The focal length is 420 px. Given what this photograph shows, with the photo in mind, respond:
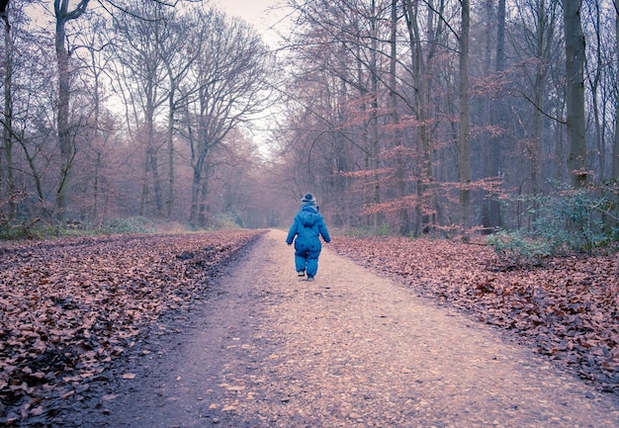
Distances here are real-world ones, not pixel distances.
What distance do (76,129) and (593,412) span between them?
20852mm

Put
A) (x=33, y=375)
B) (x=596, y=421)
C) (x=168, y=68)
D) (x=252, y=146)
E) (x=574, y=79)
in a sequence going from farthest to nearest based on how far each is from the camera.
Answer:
1. (x=252, y=146)
2. (x=168, y=68)
3. (x=574, y=79)
4. (x=33, y=375)
5. (x=596, y=421)

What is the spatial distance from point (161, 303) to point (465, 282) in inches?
220

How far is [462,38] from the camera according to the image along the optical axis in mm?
15273

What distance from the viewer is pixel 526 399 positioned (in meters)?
3.28

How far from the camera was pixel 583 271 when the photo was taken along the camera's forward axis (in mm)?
7777

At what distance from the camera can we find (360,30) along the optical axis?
15.5 meters

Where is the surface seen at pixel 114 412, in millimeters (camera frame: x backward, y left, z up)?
(-3148, 1460, -1486)

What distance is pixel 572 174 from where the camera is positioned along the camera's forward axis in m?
11.4

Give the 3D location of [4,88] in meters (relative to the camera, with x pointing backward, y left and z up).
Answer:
(-15.80, 11.45, 4.71)

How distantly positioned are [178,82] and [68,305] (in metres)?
27.9

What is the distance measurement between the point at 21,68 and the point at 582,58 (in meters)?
19.0

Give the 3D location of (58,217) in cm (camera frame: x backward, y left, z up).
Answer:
(-1997, 1188, -19)

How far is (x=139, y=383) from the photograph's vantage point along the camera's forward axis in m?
3.72

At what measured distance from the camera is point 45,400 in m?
3.24

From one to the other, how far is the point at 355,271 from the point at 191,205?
97.2 ft

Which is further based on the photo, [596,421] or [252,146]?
[252,146]

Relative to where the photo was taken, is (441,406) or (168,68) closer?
(441,406)

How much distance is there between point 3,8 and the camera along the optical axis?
5426 millimetres

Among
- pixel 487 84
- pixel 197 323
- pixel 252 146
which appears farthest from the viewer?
pixel 252 146

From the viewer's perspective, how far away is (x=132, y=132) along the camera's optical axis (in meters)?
34.9

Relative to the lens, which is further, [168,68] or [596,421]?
[168,68]

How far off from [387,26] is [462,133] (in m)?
5.41
